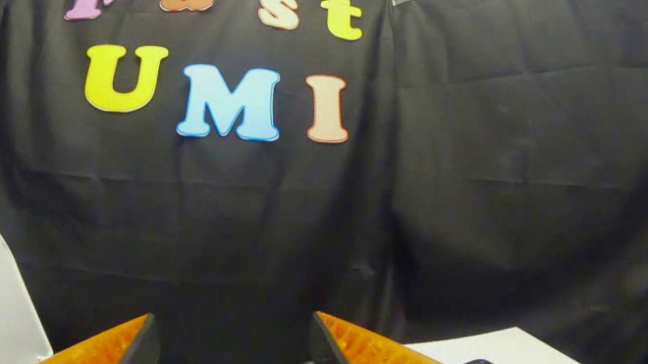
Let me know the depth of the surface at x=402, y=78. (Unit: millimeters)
It's roughly 1246 mm from the lens.
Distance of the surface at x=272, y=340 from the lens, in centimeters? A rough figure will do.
116 cm.
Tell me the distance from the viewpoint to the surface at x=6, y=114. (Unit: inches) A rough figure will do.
Estimated at 29 in.
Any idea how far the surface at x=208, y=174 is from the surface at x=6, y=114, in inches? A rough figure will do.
approx 34 in
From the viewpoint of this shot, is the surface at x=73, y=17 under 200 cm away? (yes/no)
yes
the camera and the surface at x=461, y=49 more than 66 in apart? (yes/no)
no
